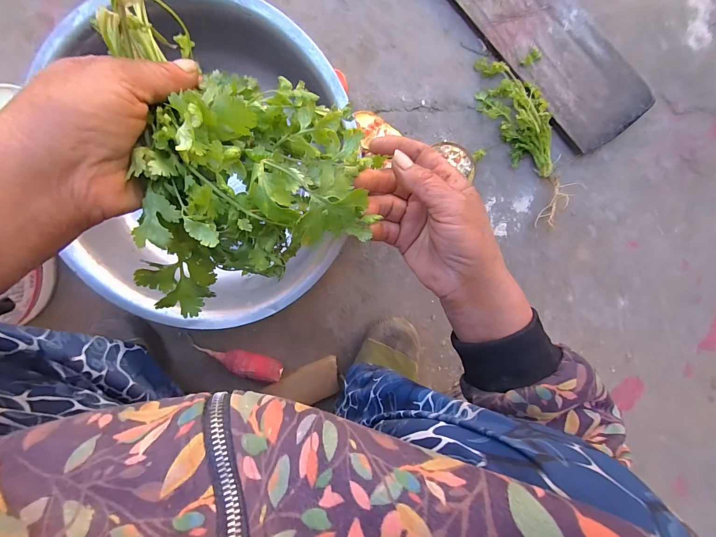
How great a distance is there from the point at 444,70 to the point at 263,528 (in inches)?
19.57

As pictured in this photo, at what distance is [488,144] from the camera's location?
435 millimetres

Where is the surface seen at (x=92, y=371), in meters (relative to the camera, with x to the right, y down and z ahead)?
(-0.271, 0.105, 0.328)

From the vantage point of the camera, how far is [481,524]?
11.6 cm

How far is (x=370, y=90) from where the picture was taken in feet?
1.379

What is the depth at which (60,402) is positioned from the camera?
227 mm

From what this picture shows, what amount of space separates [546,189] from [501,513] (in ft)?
1.436

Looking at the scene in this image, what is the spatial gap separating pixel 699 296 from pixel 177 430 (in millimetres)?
716

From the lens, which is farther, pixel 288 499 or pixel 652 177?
pixel 652 177

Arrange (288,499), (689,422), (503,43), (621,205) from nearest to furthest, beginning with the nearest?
(288,499), (503,43), (621,205), (689,422)

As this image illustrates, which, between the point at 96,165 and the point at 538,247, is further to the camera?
the point at 538,247

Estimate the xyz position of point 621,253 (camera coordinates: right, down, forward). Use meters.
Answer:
(0.389, -0.022, 0.475)

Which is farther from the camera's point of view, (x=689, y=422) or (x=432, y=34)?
(x=689, y=422)

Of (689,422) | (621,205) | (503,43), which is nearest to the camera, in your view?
(503,43)

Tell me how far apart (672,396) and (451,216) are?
0.610m

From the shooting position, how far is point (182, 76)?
0.660 ft

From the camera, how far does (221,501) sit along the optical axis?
0.144 m

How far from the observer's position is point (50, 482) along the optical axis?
14.3 centimetres

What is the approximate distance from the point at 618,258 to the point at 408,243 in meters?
0.391

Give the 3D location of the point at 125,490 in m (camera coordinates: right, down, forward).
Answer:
(-0.103, 0.099, 0.142)

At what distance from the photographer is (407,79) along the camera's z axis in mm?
424

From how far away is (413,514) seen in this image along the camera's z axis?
12.2 centimetres

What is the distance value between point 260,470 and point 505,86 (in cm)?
47.9
